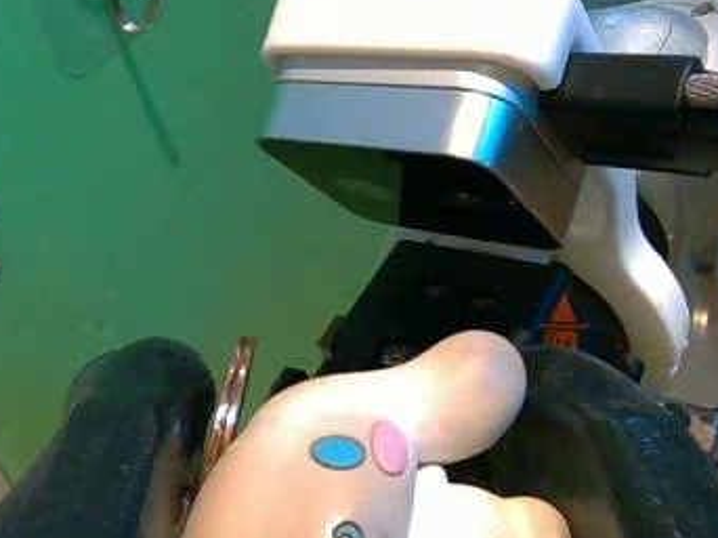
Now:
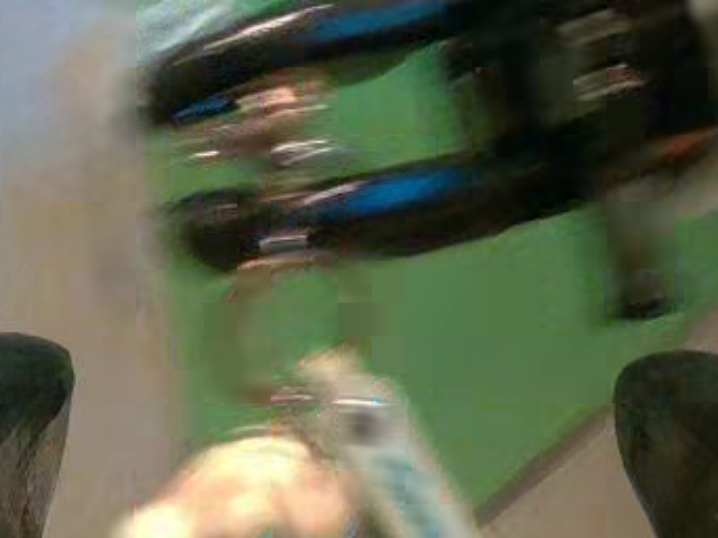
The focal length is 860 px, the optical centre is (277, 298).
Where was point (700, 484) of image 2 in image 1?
on the gripper
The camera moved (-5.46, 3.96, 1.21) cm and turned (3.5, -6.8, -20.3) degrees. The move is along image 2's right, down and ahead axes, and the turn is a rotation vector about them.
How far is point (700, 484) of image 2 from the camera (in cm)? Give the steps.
Match in image 1: it moves with the camera, so can't triangulate
Depth by eye ≈ 8.3 cm
